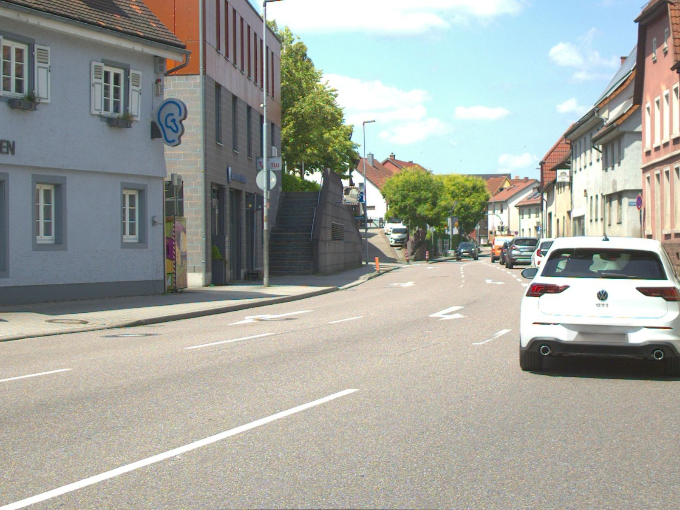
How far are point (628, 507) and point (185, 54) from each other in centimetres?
2660

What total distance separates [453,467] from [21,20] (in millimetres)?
20856

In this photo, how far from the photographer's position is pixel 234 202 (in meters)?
45.1

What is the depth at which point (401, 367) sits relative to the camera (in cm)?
1617

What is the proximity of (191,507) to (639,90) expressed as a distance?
6290 centimetres

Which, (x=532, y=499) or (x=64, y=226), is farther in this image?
(x=64, y=226)

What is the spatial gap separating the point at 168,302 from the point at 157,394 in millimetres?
17774

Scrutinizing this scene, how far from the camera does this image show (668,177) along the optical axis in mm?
53402

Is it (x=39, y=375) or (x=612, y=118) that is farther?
(x=612, y=118)

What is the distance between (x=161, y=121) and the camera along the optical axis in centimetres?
3347

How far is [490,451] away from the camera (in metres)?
10.2

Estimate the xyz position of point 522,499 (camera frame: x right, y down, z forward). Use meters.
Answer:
(1.05, 1.40, 8.43)

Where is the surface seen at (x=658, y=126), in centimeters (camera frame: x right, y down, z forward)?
(1222, -491, 5593)

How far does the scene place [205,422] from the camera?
11.5 metres

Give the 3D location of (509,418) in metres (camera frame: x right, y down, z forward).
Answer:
(1.38, 1.32, 11.90)

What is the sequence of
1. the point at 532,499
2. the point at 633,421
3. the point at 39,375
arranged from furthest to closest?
the point at 39,375 > the point at 633,421 > the point at 532,499

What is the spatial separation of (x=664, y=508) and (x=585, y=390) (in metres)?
5.85

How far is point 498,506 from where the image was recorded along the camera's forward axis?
27.3 ft

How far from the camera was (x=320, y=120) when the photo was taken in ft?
214

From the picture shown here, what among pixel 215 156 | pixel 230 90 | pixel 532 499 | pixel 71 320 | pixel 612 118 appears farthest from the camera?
pixel 612 118

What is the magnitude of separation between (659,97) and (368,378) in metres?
43.0

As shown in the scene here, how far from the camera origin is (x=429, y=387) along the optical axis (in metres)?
14.2

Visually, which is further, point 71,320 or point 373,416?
point 71,320
